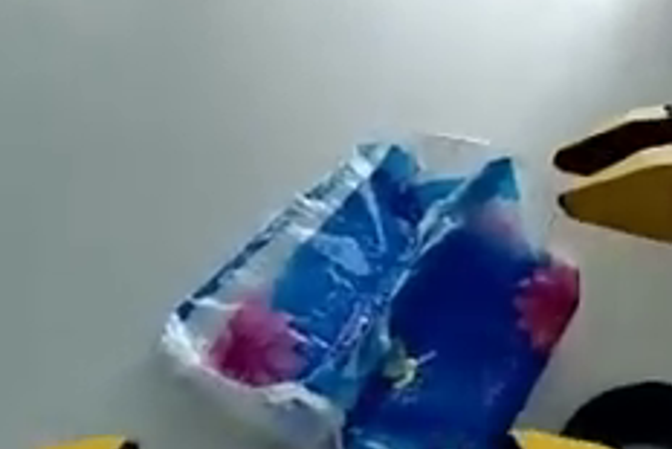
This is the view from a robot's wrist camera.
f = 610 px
Question: Looking at the blue packet at (380, 325), how wide is it? Round it. Say it as you would aloud.
Answer: eleven centimetres

Question: the depth at the blue packet at (380, 325)? Round it. Say it as you would aloud.
Answer: sixteen centimetres

